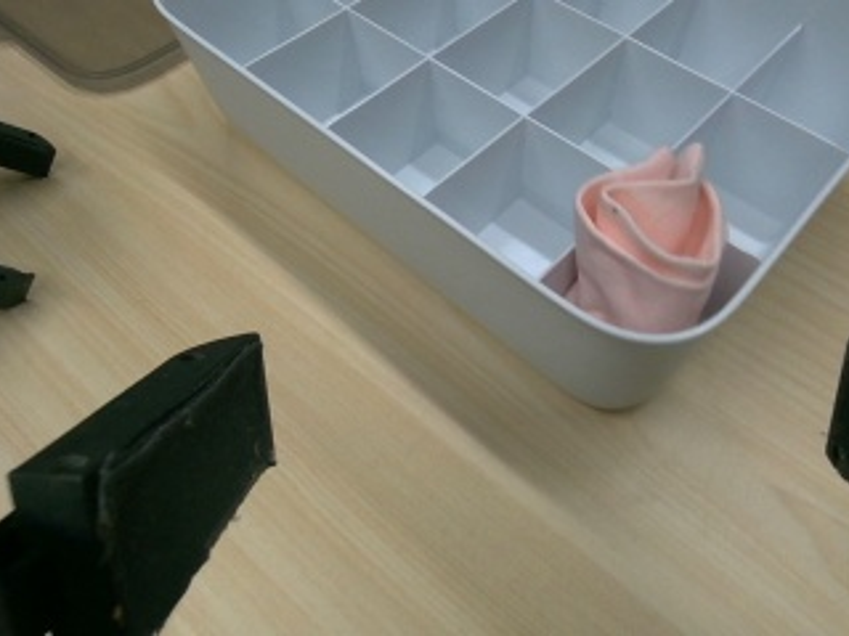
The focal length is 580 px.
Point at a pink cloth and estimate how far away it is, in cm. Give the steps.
Location: (648, 205)
Opposite edges: (576, 230), (722, 242)
Size in the image = √((722 − 576)² + (242 − 230)²) = 146 px
Actual size ≈ 4.7 cm
Distance from the camera = focal length × actual size ÷ size in the image = 580 × 4.7 ÷ 146 = 18.7 cm
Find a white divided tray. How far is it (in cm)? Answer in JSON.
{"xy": [441, 109], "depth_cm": 30.0}
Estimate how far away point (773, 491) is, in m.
0.234
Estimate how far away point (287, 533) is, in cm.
22.3
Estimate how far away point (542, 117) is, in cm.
27.4
